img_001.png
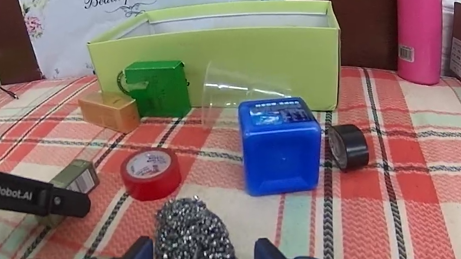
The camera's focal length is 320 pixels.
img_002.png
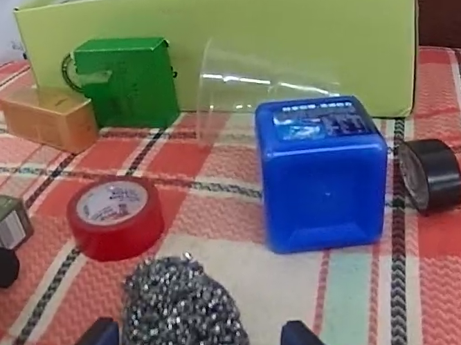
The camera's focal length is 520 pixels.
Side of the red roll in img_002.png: left.
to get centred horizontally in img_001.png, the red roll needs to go right.
